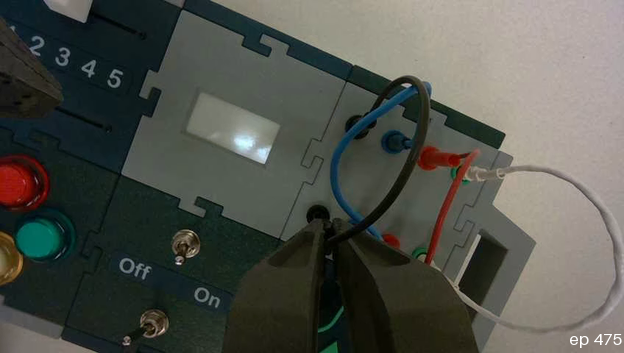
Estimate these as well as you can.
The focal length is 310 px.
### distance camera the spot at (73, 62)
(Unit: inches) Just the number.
6.6

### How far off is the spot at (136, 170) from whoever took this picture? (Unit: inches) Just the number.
6.9

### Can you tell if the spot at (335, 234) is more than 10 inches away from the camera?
No.

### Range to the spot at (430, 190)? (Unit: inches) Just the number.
7.2

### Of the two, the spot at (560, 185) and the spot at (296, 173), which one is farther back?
spot at (560, 185)

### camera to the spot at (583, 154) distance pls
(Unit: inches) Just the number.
10.7

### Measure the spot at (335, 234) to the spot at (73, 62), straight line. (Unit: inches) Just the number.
6.6

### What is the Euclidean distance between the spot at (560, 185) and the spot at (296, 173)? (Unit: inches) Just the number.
9.7

